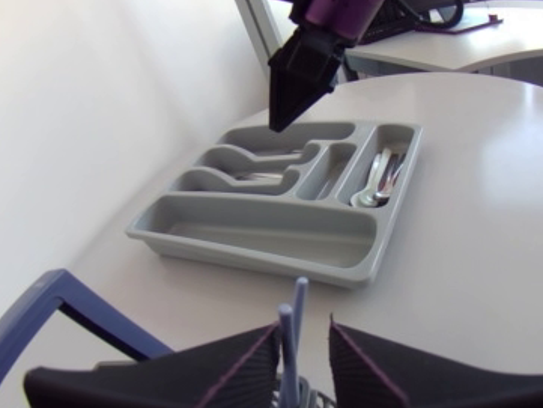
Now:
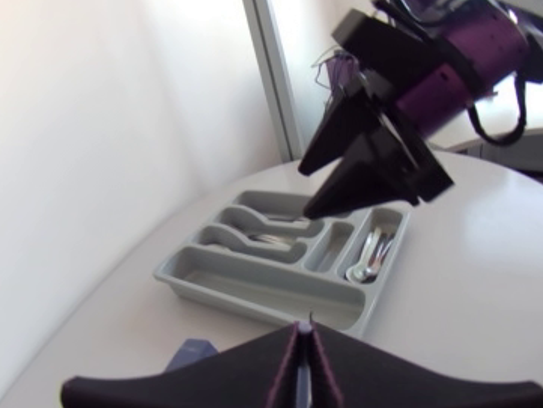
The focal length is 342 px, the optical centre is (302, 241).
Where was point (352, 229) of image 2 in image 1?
[354, 150]
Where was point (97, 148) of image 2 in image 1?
[68, 111]
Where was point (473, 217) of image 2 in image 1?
[497, 130]
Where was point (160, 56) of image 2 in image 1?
[130, 12]
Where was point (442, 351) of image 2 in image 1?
[486, 285]
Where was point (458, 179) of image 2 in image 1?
[472, 96]
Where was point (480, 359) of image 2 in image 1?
[536, 291]
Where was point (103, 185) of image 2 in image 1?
[78, 150]
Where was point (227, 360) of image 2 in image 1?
on the gripper
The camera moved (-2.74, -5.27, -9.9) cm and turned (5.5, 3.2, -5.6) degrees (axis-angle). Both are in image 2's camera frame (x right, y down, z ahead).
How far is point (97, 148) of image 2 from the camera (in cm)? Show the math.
Same point in image 1: (68, 111)
Lens distortion: too large to triangulate
Depth by eye ≈ 63.3 cm
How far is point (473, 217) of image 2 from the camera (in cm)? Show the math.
Same point in image 1: (497, 130)
Lens distortion: too large to triangulate
Depth by eye ≈ 56.7 cm
